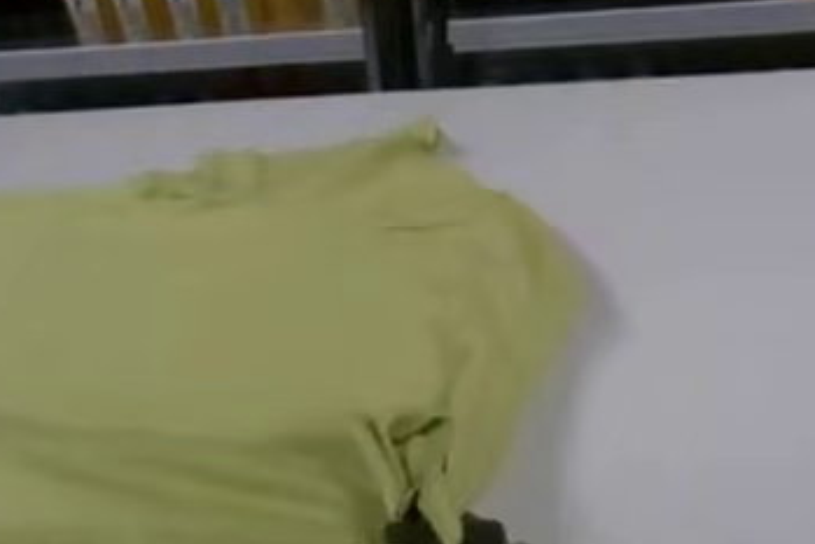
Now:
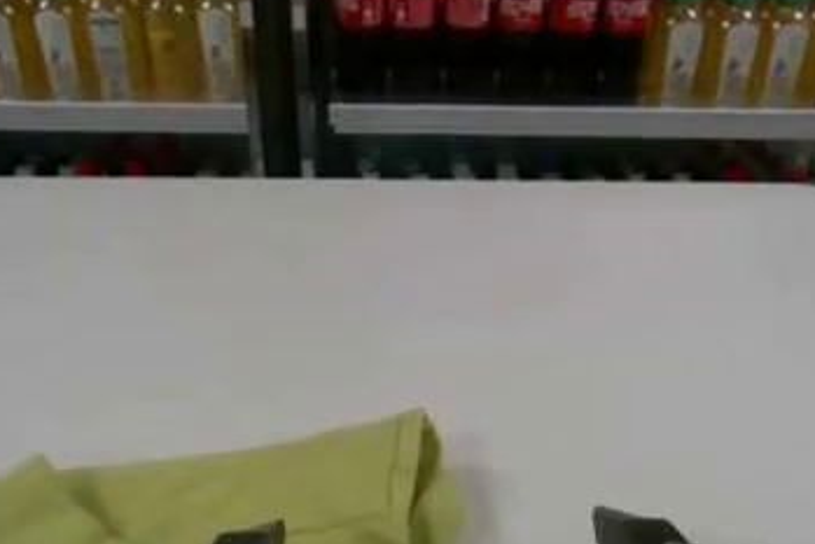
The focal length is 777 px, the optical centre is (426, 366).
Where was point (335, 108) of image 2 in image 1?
[453, 25]
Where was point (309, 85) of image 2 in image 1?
[426, 4]
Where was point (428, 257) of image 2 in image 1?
[543, 165]
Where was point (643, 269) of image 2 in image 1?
[792, 167]
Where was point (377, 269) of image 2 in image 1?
[487, 180]
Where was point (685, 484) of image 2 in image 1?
out of view
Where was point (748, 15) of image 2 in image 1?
out of view
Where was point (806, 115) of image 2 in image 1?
out of view
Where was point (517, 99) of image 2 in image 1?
out of view
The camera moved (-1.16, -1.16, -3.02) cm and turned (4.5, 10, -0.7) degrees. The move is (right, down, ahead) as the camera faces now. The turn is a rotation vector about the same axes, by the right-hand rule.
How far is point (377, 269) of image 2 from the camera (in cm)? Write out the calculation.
Match in image 1: (487, 180)
Lens distortion: small
With the camera's turn undone = (487, 180) rotated by (-4.5, -10, 0.7) degrees = (353, 243)
Parallax in y = 243 − 269 = -26 px
Pixels from centre = 243 − 366 = -123 px
Depth = (focal length × move down − pixels from centre × move ahead) / parallax = (777 × (-1.16) − (-123) × (-3.02)) / (-26) = (-901.32 − 371.46) / (-26) = -1272.78 / (-26) = 49.0 cm
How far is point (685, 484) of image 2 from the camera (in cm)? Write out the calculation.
Match in image 1: out of view, so can't triangulate
Estimated depth ≈ 32.4 cm
